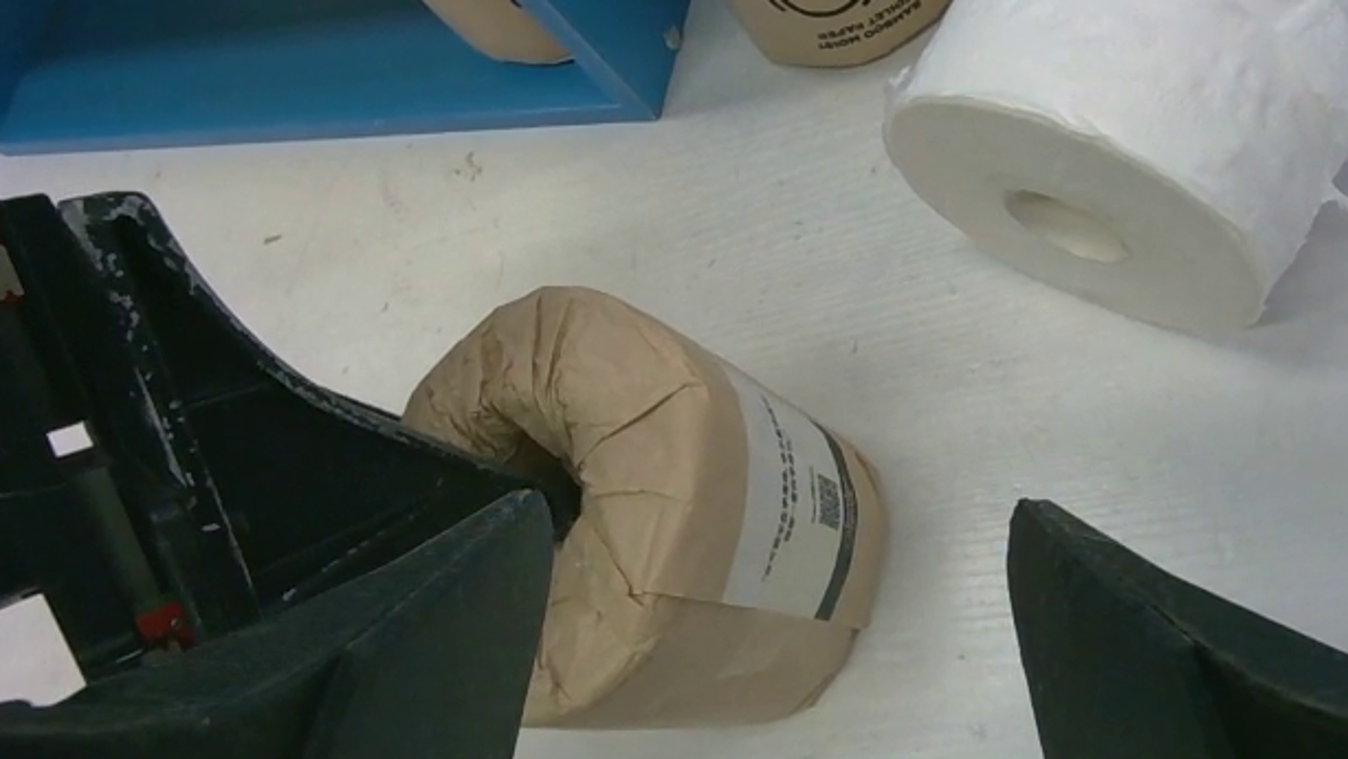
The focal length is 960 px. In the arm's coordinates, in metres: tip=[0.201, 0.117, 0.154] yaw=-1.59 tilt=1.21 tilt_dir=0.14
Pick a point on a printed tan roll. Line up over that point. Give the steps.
Printed tan roll: pixel (722, 553)
Going straight down, the gripper lands at: (987, 605)
Offset right in the picture ≈ -0.039 m
Offset up in the picture ≈ 0.004 m
Picture right, in the arm's axes = (cos(yaw), sin(yaw)) = (cos(-1.59), sin(-1.59)) = (-0.019, -1.000)
Picture up, in the arm's axes = (-sin(yaw), cos(yaw)) = (1.000, -0.019)
Move = offset right × picture right + offset up × picture up = -0.039 × (-0.019, -1.000) + 0.004 × (1.000, -0.019) = (0.005, 0.039) m
New position = tip + move = (0.201, 0.117) + (0.005, 0.039) = (0.206, 0.156) m
Length of the move = √(0.005² + 0.039²) = 0.039 m
Lined up before the move (within 0.02 m)? 0.039 ≥ 0.02, so no
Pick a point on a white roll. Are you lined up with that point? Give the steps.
White roll: pixel (1142, 102)
Going straight down, the gripper lands at: (987, 605)
Offset right in the picture ≈ 0.061 m
Offset up in the picture ≈ 0.094 m
Picture right, in the arm's axes = (cos(yaw), sin(yaw)) = (cos(-1.59), sin(-1.59)) = (-0.019, -1.000)
Picture up, in the arm's axes = (-sin(yaw), cos(yaw)) = (1.000, -0.019)
Move = offset right × picture right + offset up × picture up = 0.061 × (-0.019, -1.000) + 0.094 × (1.000, -0.019) = (0.093, -0.063) m
New position = tip + move = (0.201, 0.117) + (0.093, -0.063) = (0.294, 0.054) m
Length of the move = √(0.093² + (-0.063)²) = 0.112 m
Lined up (within 0.02 m)? 0.112 ≥ 0.02, so no
